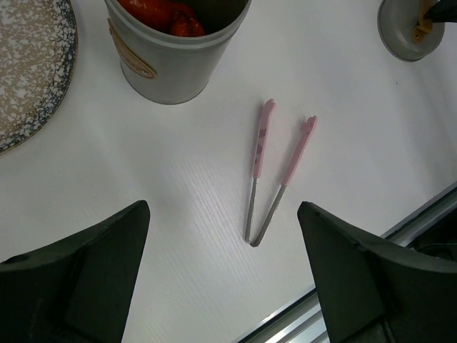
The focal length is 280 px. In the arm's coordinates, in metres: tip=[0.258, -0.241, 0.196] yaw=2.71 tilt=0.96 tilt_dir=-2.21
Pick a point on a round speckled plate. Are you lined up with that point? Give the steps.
Round speckled plate: pixel (38, 33)
Going straight down, the gripper lands at: (183, 200)
Error right in the picture ≈ -0.153 m
Error up in the picture ≈ 0.170 m
Picture right, in the arm's axes = (cos(yaw), sin(yaw)) = (cos(2.71), sin(2.71)) = (-0.908, 0.418)
Picture up, in the arm's axes = (-sin(yaw), cos(yaw)) = (-0.418, -0.908)
Move = error right · picture right + error up · picture up = -0.153 · (-0.908, 0.418) + 0.170 · (-0.418, -0.908) = (0.068, -0.218) m
Target = tip + move = (0.258, -0.241) + (0.068, -0.218) = (0.326, -0.459) m
Distance to move = √(0.068² + (-0.218)²) = 0.228 m
Lined up (within 0.02 m)? 0.228 ≥ 0.02, so no
